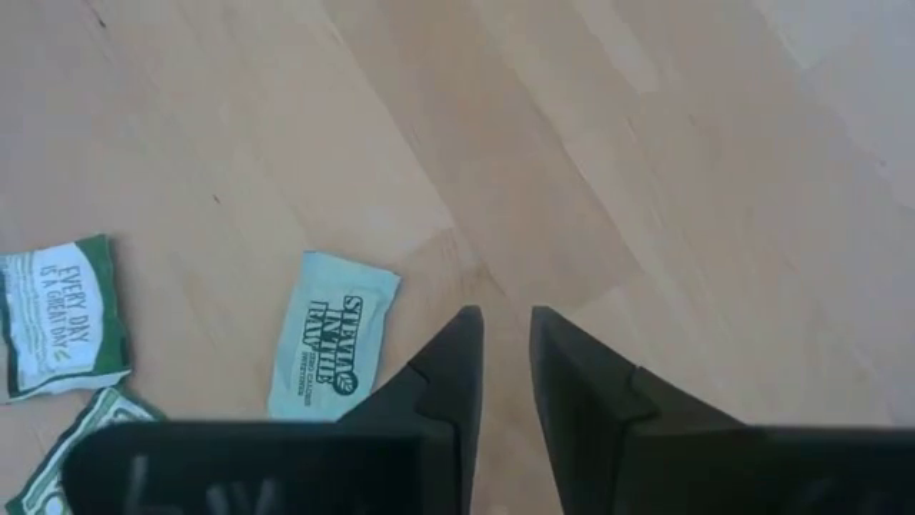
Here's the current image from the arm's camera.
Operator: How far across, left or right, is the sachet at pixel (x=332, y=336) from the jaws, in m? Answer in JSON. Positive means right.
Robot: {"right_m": -0.053}
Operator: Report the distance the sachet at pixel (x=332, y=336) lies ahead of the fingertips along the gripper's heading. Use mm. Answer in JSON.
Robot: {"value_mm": 43}
